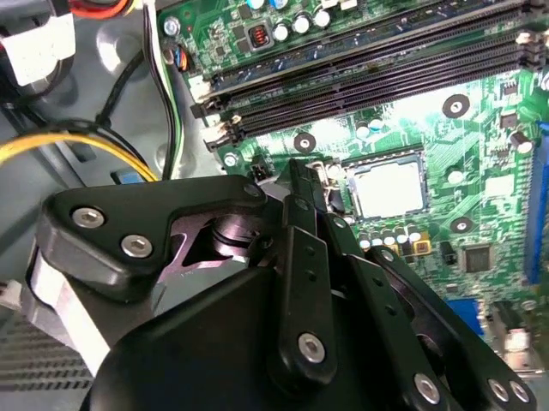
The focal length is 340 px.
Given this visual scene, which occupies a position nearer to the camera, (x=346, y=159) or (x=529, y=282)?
(x=346, y=159)

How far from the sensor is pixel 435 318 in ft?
0.33

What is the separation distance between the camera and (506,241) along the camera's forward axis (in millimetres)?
203

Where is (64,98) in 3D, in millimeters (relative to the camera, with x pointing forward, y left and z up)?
(200, 124, 62)

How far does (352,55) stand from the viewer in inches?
5.90

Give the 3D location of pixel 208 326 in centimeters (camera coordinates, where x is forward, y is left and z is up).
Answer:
(6.6, 1.3, -2.4)

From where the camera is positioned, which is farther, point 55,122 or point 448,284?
point 448,284

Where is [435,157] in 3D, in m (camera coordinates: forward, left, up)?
(0.178, -0.085, 0.024)

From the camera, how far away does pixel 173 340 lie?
0.197 feet

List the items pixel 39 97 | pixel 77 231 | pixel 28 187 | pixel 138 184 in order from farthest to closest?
pixel 28 187 > pixel 39 97 > pixel 138 184 > pixel 77 231

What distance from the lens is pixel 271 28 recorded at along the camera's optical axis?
14.7 centimetres

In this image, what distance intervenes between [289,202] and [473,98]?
0.11 metres

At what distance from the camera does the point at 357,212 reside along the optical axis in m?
0.20

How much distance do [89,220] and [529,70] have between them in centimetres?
17.0

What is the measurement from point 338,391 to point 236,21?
0.15 metres

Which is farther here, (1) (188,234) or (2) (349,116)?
(2) (349,116)

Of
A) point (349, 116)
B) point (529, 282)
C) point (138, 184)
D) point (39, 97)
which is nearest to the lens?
point (138, 184)

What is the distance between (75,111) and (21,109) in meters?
0.03

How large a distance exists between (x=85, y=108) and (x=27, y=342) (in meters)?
0.13

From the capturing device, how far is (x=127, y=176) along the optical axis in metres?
0.23

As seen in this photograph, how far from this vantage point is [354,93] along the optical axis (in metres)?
0.16

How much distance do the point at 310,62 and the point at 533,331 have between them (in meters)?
0.23

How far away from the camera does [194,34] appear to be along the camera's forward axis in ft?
0.52
